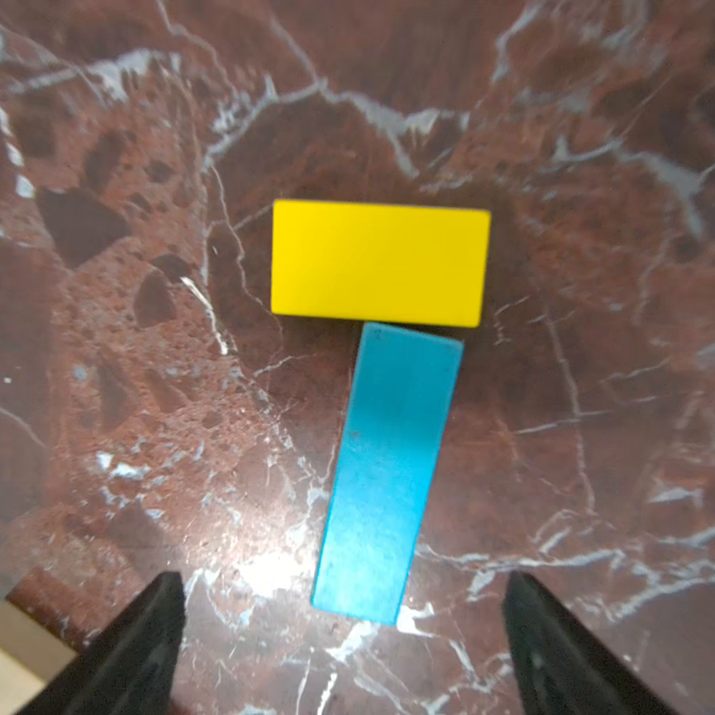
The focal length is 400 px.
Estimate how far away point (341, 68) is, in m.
0.121
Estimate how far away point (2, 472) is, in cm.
14.8
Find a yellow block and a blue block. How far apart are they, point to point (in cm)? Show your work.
Yellow block: pixel (364, 261), depth ≈ 11.3 cm
Blue block: pixel (408, 361), depth ≈ 11.7 cm
Gap in the image plane ≈ 2.9 cm
Depth gap = 11.7 − 11.3 = 0.4 cm
Straight-line distance = √(gap in the image plane² + depth gap²) = √(2.9² + 0.4²) = 2.9 cm
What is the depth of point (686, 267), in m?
0.124
